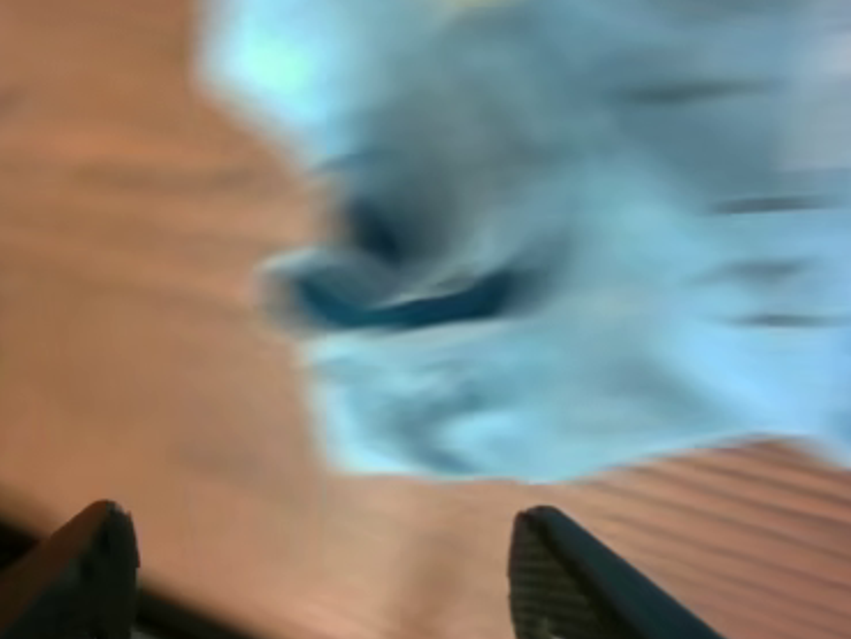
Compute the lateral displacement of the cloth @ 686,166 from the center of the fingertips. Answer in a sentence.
With respect to the gripper tips, the lateral displacement of the cloth @ 686,166 is 0.074m right.
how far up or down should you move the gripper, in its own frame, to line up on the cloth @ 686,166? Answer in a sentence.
The TCP, moving up or down in the tool frame to center on the cloth @ 686,166, needs to go 0.028m up.
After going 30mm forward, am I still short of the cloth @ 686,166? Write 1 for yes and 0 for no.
1
